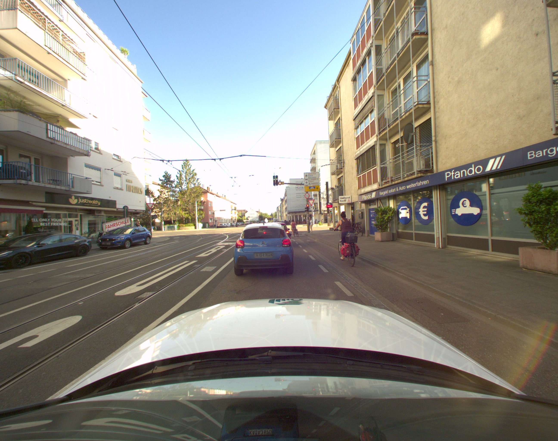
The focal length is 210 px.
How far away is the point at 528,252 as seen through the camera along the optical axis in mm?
4706

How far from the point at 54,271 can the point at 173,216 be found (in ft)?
179

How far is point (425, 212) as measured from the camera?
9141 mm

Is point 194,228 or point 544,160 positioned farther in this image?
point 194,228

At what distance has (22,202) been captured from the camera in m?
12.5

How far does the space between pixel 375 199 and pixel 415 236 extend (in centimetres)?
427

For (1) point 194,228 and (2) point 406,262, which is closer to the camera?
(2) point 406,262

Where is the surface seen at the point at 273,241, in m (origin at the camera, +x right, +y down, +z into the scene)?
(-0.27, 0.60, 5.76)

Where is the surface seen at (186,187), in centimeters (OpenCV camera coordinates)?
(-2652, -863, 5733)

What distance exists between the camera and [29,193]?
12791 mm

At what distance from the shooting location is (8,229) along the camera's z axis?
40.6ft

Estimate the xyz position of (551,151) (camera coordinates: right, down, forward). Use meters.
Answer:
(5.84, -1.45, 4.54)

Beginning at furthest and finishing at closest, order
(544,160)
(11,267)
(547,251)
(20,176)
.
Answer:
1. (20,176)
2. (11,267)
3. (544,160)
4. (547,251)

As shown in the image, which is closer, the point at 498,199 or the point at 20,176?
the point at 498,199

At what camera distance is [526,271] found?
4637 mm

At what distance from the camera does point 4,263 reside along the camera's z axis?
8.68 meters

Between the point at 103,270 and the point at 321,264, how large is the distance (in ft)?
25.0

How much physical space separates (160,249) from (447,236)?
1465 cm

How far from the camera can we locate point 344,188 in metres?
18.9

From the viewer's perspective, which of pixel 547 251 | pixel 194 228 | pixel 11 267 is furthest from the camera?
pixel 194 228

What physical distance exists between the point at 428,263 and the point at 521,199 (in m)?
2.42

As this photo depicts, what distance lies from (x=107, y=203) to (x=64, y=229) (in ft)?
12.3

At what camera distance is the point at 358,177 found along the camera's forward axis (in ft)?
47.3
